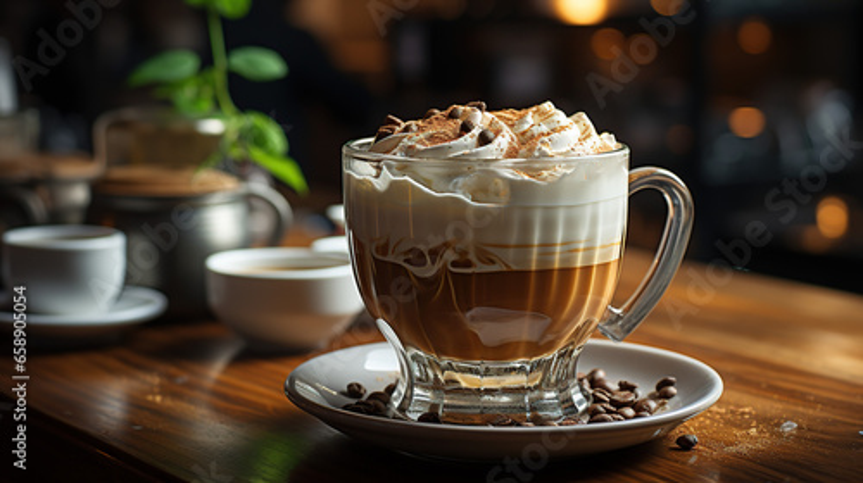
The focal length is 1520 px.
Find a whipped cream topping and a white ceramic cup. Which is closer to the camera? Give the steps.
Whipped cream topping: pixel (492, 133), depth ≈ 53.2 cm
White ceramic cup: pixel (283, 295), depth ≈ 66.2 cm
Compare the depths: 53.2 < 66.2
Closer to the camera: whipped cream topping
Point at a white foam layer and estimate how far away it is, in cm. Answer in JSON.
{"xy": [491, 213], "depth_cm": 51.8}
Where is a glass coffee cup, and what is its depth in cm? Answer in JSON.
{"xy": [499, 271], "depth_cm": 52.5}
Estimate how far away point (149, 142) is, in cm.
78.3
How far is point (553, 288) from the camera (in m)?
0.53
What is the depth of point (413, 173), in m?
0.52
